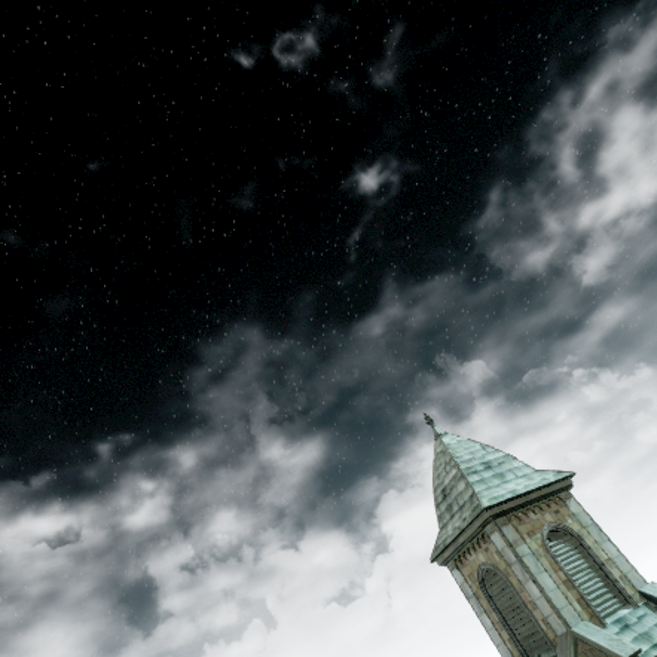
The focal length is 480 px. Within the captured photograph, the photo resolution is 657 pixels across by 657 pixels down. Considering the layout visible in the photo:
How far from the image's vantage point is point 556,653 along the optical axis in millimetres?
19133

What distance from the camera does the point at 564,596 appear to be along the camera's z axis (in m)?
19.5

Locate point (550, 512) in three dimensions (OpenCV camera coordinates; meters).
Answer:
(10.00, 8.89, 22.36)

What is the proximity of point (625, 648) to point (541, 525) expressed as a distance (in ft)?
16.7

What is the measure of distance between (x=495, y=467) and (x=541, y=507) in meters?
2.64

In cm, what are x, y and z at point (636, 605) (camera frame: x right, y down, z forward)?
(1223, 1156, 1996)

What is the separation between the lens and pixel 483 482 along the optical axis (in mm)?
23226

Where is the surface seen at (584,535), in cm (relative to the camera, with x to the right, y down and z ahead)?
(1123, 970, 2188)

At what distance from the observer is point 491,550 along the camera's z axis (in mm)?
21598

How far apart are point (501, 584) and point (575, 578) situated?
2.95 metres

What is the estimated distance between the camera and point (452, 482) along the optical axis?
24383 millimetres

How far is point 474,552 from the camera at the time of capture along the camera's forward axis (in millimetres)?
22321

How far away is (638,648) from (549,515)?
5652 millimetres

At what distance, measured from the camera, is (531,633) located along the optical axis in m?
20.3

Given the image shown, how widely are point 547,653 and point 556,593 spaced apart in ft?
8.21

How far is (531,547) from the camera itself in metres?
20.7

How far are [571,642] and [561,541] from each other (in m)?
4.12

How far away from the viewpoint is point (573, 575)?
20.4 m
